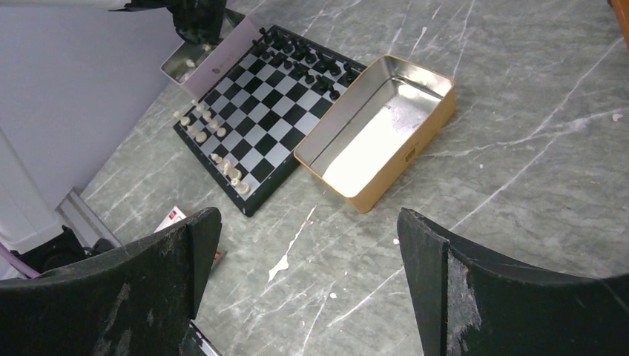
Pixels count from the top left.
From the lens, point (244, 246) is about 44.5 centimetres away.
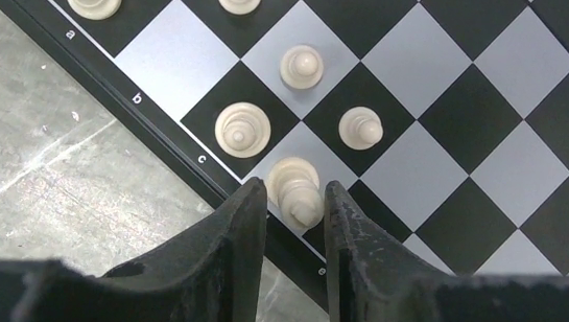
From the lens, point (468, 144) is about 17.3 centimetres away.
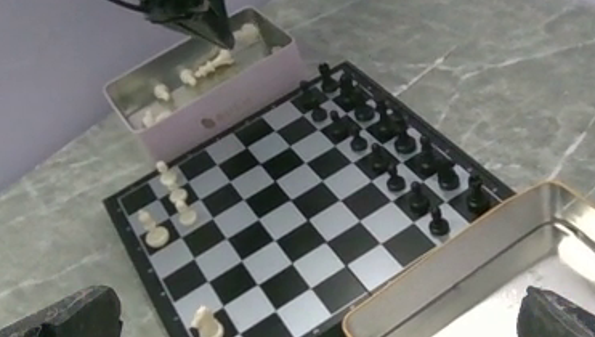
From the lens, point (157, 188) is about 66.7 centimetres away.
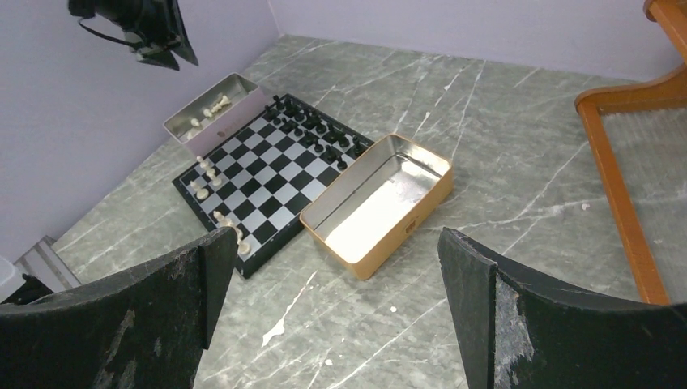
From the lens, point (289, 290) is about 46.5 centimetres away.
